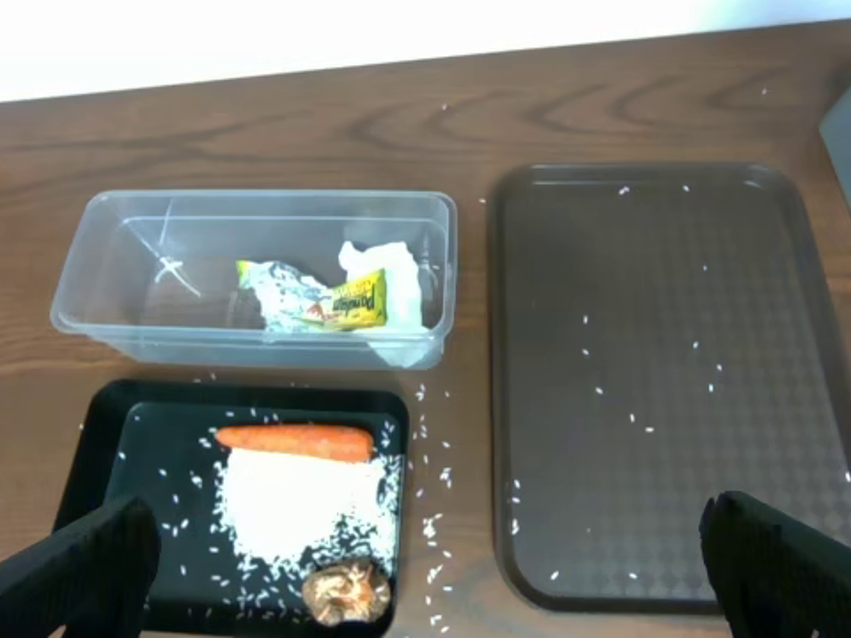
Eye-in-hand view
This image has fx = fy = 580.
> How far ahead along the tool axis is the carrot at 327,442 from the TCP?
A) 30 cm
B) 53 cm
A
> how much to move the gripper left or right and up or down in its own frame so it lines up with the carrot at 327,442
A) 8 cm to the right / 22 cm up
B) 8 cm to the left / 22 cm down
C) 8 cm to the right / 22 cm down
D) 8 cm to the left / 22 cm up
B
